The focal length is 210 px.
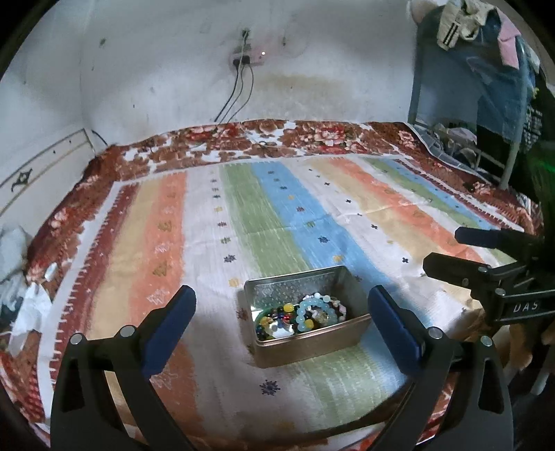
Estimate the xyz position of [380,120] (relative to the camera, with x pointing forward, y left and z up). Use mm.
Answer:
(1229, -685, 755)

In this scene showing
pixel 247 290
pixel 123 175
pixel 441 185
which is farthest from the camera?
pixel 441 185

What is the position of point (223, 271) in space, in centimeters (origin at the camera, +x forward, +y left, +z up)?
(35.2, 9.9, -7.3)

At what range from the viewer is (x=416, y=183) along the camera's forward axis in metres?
0.734

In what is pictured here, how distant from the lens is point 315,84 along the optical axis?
3.313ft

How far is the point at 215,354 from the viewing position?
0.228 m

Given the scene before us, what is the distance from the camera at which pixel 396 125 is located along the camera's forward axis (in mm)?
1129

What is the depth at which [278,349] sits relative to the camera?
19.7 cm

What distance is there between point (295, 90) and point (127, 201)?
3.310ft

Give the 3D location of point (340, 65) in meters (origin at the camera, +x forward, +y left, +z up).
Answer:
(0.957, -0.351, 0.969)

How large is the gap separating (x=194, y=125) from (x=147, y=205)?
2.299ft

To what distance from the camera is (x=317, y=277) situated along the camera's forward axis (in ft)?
0.951

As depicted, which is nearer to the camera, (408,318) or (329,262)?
(408,318)

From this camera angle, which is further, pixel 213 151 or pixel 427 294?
pixel 213 151

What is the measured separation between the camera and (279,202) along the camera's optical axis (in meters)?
0.545

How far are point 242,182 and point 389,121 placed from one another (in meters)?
1.251

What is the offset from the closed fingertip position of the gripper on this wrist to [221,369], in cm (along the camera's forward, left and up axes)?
(8.1, 7.3, -13.7)

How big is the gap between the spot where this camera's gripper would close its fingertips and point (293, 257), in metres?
0.261

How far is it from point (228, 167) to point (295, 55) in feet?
2.590

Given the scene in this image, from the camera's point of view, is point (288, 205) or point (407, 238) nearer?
point (407, 238)

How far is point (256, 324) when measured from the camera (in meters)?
0.270

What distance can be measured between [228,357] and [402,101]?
173.2cm

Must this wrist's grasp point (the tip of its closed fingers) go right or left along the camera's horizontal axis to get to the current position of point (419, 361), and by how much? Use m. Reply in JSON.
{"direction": "right", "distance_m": 0.050}

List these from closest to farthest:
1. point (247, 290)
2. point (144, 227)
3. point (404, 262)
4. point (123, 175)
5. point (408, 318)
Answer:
1. point (408, 318)
2. point (247, 290)
3. point (404, 262)
4. point (144, 227)
5. point (123, 175)

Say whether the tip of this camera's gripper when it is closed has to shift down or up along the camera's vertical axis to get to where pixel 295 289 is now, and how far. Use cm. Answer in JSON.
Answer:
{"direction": "down", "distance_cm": 5.0}

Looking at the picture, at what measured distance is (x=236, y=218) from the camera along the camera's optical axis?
483 mm

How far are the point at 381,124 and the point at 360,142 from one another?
28.4 cm
